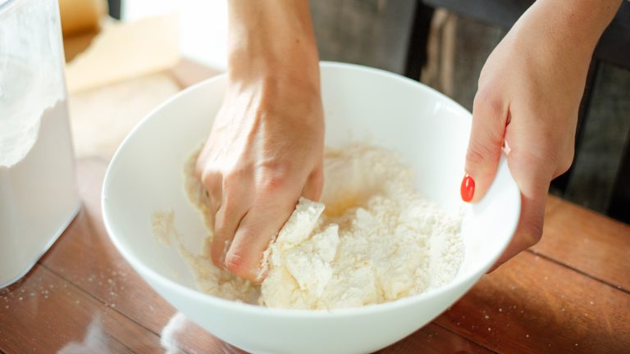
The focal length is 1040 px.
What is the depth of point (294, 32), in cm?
90.3
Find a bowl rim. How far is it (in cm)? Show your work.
Position in the image: (285, 310)
Edge pixels: (104, 219), (508, 242)
Apparent size = √((508 - 104)² + (242 - 219)²) = 405 px
Actual size ≈ 27.0 cm
Depth = focal length × actual size / apparent size = 1040 × 27.0 / 405 = 69.3 cm
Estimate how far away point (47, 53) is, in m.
0.850
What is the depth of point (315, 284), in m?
0.791
